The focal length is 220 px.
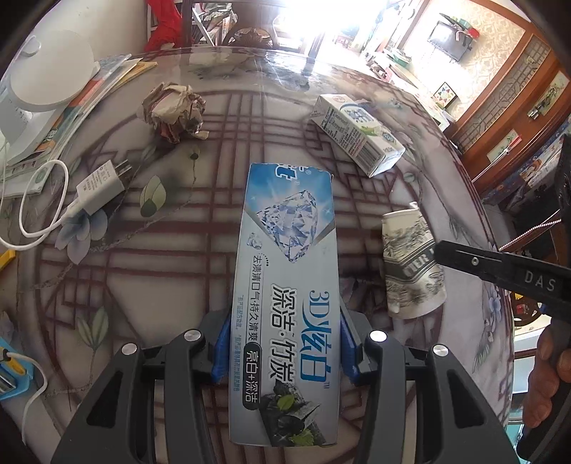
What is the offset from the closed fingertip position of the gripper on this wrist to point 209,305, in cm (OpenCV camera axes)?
(-5.2, 0.9, 0.8)

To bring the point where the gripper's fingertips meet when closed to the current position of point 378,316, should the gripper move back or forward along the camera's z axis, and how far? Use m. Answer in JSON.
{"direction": "forward", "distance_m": 0.033}

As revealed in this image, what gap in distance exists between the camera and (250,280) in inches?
3.69

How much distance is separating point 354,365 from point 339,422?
0.11 meters

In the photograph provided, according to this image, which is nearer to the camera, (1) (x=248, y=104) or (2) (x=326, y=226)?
(2) (x=326, y=226)

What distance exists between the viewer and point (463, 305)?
0.19 meters

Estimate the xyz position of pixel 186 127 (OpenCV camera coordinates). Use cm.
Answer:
(-9.5, -10.8, 17.4)

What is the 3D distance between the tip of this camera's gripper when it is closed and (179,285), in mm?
75

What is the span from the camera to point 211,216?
165 millimetres

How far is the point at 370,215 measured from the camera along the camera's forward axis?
0.668 ft

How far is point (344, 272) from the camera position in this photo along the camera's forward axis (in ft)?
0.56

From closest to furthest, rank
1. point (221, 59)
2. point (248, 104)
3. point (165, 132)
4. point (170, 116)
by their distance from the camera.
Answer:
point (170, 116) < point (165, 132) < point (248, 104) < point (221, 59)

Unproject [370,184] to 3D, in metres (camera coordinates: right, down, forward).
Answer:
(0.093, -0.061, 0.222)

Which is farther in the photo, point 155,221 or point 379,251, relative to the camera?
point 379,251

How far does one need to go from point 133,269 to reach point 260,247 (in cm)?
10.8

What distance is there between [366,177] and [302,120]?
10.7cm

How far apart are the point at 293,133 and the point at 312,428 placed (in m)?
0.26

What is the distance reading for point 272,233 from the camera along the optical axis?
103mm

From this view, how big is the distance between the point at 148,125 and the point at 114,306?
0.20 meters

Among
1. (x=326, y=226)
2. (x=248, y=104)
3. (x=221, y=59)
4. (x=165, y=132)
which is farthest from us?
(x=221, y=59)

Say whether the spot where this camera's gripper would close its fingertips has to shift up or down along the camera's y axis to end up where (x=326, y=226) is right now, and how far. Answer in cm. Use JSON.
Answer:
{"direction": "up", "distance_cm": 4.2}

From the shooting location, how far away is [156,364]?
61mm

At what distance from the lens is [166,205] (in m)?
0.16

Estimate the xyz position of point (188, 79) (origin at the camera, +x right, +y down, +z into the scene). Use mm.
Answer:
(-147, -243, 242)

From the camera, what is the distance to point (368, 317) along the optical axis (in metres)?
0.16

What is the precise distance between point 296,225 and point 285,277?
26 mm

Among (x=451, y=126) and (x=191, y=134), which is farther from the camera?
(x=451, y=126)
